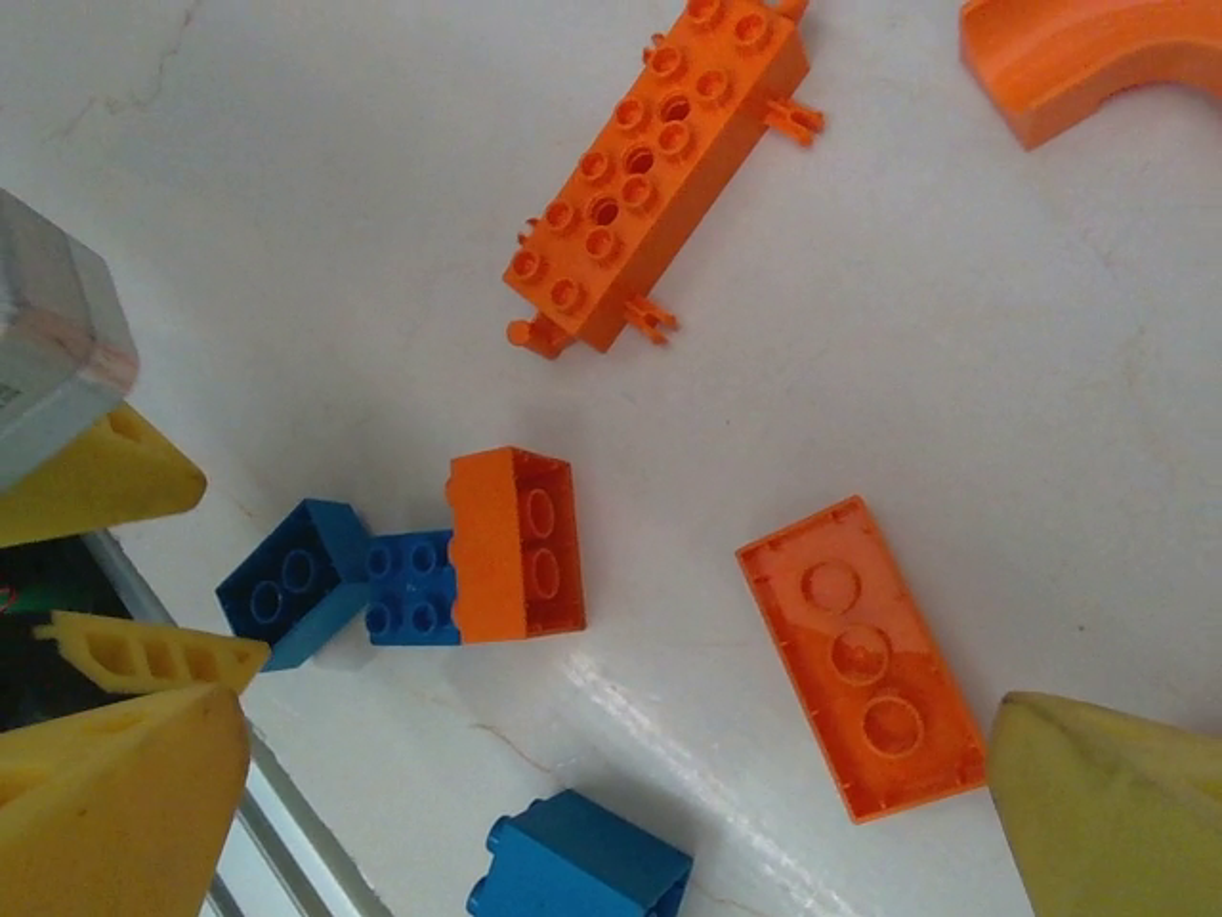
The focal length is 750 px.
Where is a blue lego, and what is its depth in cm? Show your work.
Position in the image: (579, 860)
Opposite edges: (489, 853), (684, 853)
Span in pixels = 684 - 489 = 195 px
True span ~ 4.8 cm
Depth = focal length * true span / span in pixels = 750 * 4.8 / 195 = 18.5 cm
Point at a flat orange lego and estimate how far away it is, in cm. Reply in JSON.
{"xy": [865, 656], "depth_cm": 16.6}
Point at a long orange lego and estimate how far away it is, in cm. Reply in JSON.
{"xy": [650, 170], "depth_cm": 19.7}
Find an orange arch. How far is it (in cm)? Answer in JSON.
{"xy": [1089, 60], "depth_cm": 16.1}
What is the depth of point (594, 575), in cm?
20.8
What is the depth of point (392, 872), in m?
0.22
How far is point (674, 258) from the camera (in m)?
0.21
